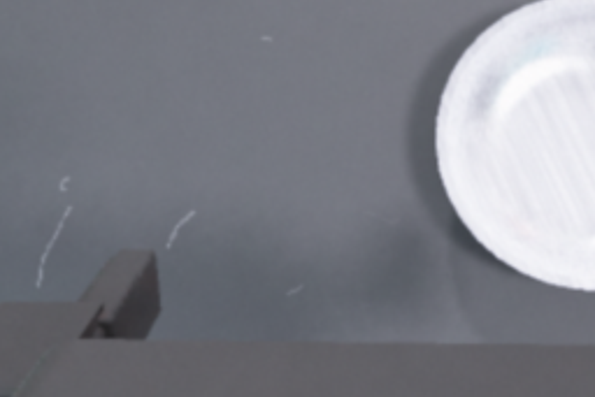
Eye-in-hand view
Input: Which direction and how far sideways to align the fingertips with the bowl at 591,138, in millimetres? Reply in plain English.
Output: Approximately 71 mm right.
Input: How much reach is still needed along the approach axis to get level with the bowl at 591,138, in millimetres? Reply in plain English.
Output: Looks like 96 mm.
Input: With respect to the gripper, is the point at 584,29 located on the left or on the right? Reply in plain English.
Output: Going by the photo, right.
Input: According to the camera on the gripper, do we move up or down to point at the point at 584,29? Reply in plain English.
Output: Camera frame says up.
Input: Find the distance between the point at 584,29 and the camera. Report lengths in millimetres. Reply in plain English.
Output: Close to 266 mm.
